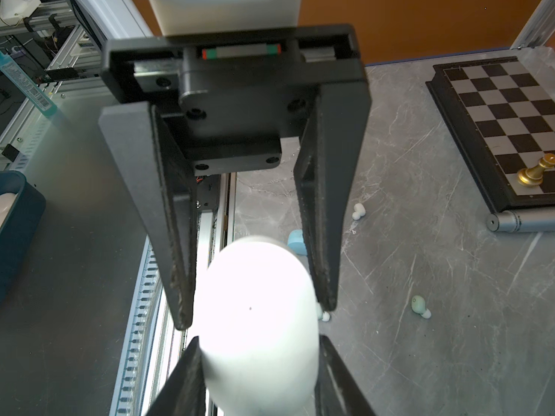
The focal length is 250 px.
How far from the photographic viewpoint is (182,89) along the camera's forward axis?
87 millimetres

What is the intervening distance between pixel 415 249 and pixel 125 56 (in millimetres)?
419

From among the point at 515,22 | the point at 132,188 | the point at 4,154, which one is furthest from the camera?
the point at 515,22

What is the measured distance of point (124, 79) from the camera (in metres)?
0.10

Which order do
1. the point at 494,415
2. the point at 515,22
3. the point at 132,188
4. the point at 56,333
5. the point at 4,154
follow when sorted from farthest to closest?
the point at 515,22
the point at 4,154
the point at 56,333
the point at 494,415
the point at 132,188

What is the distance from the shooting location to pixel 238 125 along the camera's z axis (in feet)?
0.37

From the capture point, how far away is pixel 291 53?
93 millimetres

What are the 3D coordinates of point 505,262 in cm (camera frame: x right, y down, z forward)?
(32.1, 7.1, 38.2)

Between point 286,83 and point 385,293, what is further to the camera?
point 385,293

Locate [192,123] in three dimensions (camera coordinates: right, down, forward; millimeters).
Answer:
(-36, -34, 105)

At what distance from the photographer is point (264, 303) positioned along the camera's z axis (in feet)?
0.26

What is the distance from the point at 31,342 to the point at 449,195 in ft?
2.25

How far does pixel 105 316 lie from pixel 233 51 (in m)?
0.43

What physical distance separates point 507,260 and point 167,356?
49.4cm

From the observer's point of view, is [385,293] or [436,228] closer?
[385,293]

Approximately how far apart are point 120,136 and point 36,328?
0.47m

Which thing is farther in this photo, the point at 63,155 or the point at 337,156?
the point at 63,155

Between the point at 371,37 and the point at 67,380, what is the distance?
84.5 centimetres

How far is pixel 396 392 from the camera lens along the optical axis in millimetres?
315

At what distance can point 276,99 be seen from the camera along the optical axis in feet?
0.32

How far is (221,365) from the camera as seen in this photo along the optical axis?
3.10 inches

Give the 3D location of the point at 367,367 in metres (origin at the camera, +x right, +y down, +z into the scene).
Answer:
(0.111, 0.187, 0.328)

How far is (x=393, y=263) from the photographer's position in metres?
0.39
